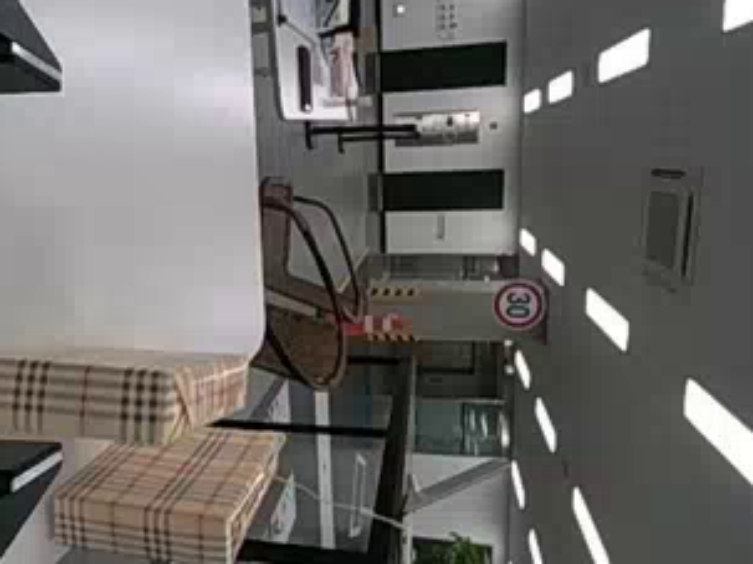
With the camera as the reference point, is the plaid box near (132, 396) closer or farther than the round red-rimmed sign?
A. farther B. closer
B. closer
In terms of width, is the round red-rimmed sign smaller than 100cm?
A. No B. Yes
B. Yes
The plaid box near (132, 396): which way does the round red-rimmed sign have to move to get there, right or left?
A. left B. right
A. left
